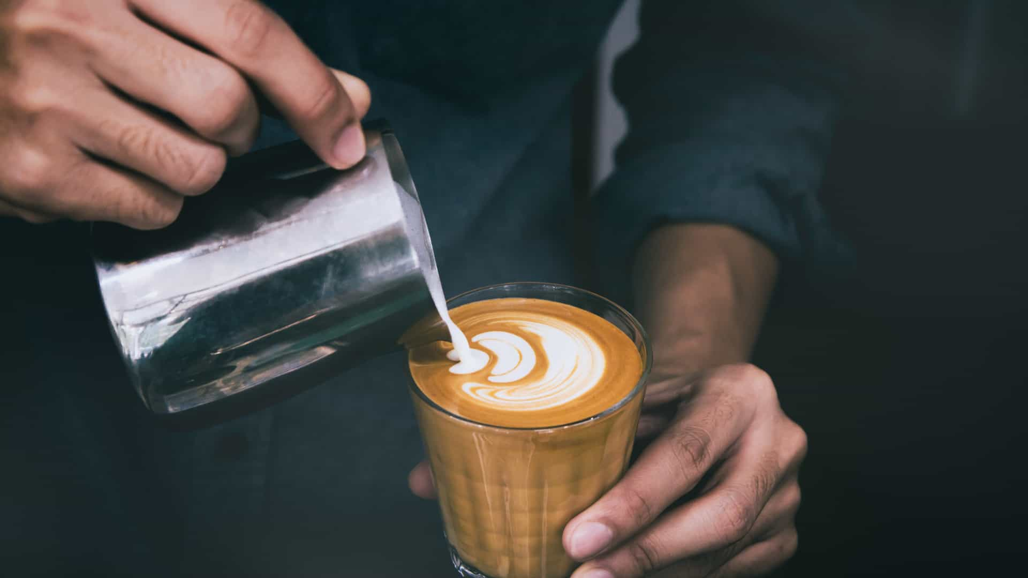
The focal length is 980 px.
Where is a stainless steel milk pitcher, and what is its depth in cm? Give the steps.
Position in the image: (269, 275)
Edges: (114, 336), (420, 210)
Apparent size = √((420 - 114)² + (336 - 210)²) = 331 px
Physical size ≈ 10.0 cm
Depth = focal length · physical size / apparent size = 980 · 10.0 / 331 = 29.6 cm
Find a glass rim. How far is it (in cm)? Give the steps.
Position in the image: (575, 423)
Edges: (410, 380), (649, 342)
Apparent size = √((649 - 410)² + (380 - 342)²) = 242 px
Physical size ≈ 8.1 cm
Depth = focal length · physical size / apparent size = 980 · 8.1 / 242 = 32.8 cm
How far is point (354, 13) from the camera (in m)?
0.424
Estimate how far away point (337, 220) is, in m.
0.300
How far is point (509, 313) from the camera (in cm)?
39.3
